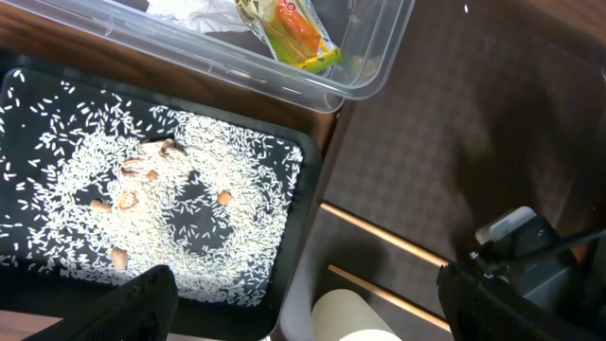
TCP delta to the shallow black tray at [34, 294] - 225 mm left, 131 mm down, 111 mm forward.
